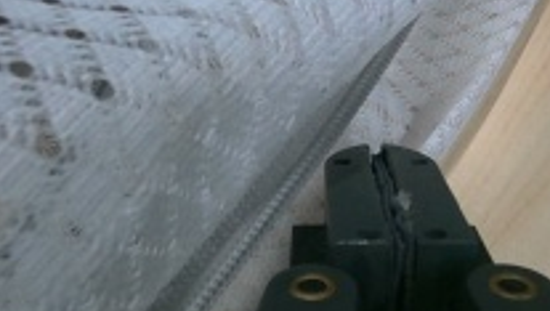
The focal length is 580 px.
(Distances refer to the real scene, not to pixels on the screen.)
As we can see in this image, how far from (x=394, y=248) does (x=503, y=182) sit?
55 mm

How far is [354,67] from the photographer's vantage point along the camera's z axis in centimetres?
12.4

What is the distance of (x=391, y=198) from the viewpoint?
9.0 centimetres

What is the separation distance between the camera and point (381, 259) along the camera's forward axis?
7.8cm

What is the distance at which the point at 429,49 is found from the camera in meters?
0.130

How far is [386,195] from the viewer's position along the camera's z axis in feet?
0.298

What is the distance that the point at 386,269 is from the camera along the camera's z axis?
7.8cm

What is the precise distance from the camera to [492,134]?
0.412 feet

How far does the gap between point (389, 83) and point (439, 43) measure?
15 millimetres

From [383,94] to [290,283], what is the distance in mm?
66

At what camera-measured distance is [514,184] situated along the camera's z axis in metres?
0.122

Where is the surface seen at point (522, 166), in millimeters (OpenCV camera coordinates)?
(55, 2, 123)

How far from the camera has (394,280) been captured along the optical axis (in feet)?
0.258

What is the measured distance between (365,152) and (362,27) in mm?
31

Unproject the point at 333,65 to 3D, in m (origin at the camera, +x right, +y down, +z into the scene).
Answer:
(0.013, -0.019, 0.121)

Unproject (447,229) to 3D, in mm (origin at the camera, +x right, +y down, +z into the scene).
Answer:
(24, 10, 79)
